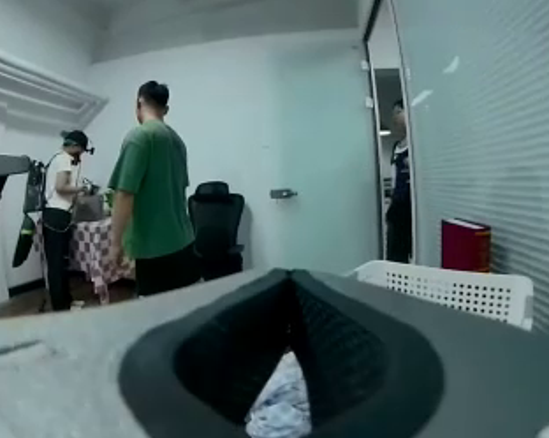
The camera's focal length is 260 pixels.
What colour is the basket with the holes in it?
The basket is white.
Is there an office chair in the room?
Yes, there is.
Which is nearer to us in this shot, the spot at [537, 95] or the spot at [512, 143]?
The spot at [537, 95] is the nearer one.
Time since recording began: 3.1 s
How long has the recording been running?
It has been running for 3.1 seconds.
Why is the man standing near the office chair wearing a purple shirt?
His shirt is actually green, not purple.
